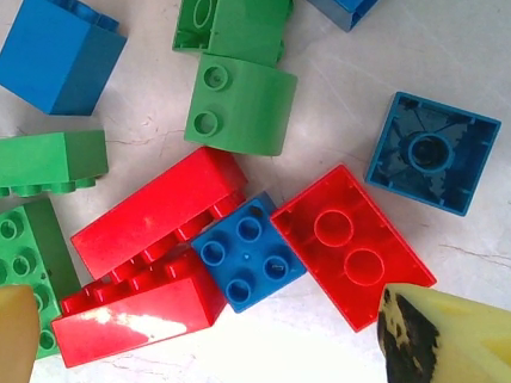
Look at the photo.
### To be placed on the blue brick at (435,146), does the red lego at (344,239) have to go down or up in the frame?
Up

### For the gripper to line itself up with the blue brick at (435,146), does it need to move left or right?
Right

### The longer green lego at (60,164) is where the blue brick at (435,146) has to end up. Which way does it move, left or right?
Left

